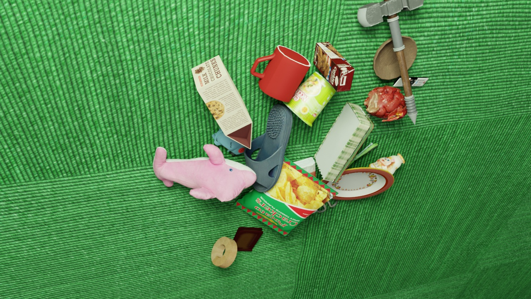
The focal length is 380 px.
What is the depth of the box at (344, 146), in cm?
103.4
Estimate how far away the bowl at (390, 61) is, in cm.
95.0
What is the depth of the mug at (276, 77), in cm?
86.3
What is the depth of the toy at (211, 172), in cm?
95.2
